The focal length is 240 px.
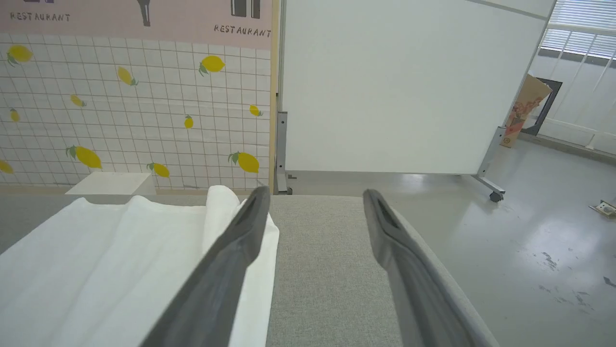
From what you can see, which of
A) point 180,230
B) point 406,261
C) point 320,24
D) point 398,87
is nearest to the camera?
point 406,261

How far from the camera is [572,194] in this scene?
140.2 cm

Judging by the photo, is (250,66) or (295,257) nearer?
(295,257)

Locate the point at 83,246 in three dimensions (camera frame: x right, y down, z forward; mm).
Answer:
(-307, 101, 314)

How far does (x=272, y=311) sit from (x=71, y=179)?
110.7 cm

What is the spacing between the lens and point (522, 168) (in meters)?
1.702

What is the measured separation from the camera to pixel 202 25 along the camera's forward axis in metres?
0.716

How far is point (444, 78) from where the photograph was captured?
105.9 centimetres

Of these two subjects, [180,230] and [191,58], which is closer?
[180,230]

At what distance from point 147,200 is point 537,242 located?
56.27 inches

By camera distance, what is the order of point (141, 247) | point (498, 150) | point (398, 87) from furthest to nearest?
point (498, 150) > point (398, 87) > point (141, 247)

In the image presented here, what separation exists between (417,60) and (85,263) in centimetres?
120.0

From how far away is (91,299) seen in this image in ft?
0.830

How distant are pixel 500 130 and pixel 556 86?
1.831 metres

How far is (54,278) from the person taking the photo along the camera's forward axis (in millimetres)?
267

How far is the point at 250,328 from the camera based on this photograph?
24.9 cm

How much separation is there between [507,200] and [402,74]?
3.105ft

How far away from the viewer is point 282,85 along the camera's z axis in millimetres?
982

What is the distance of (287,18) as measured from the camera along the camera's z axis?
2.847 feet

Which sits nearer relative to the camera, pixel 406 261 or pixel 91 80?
pixel 406 261

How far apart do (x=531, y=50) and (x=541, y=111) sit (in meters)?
1.842

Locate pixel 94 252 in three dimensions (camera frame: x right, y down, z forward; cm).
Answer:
(-28.5, 10.6, 30.7)

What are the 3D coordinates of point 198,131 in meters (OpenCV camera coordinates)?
(-0.400, -0.153, 0.873)
